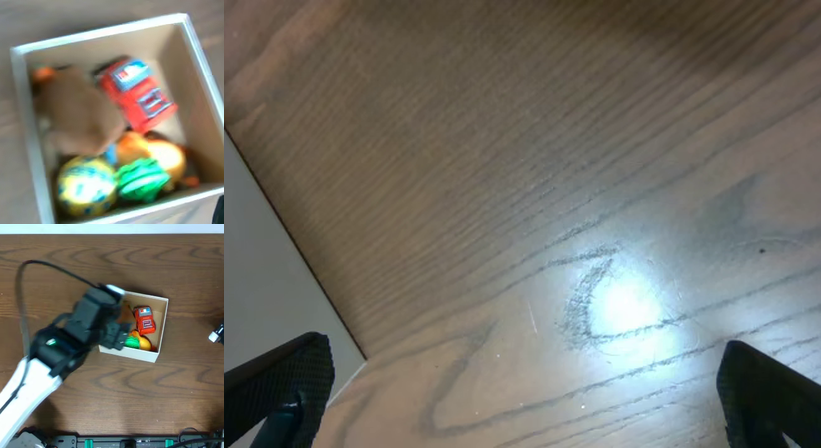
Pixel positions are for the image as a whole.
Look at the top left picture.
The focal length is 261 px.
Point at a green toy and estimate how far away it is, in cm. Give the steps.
Location: (138, 178)
Edge pixels: (117, 180), (169, 180)
Size in pixels = 169 - 117 = 52 px
Physical size ≈ 5.3 cm
Distance from the camera = focal length * physical size / size in pixels = 261 * 5.3 / 52 = 26.6 cm
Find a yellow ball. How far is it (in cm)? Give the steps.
Location: (86, 185)
Edge pixels: (58, 186), (116, 186)
Size in pixels = 116 - 58 = 58 px
Physical size ≈ 5.8 cm
Distance from the camera = focal length * physical size / size in pixels = 261 * 5.8 / 58 = 26.1 cm
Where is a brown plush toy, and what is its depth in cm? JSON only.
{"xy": [80, 113], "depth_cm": 26.2}
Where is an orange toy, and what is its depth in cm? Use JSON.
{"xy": [160, 153], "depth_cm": 28.6}
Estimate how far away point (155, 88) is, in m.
0.295
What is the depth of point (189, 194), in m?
0.246
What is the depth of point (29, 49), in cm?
26.9
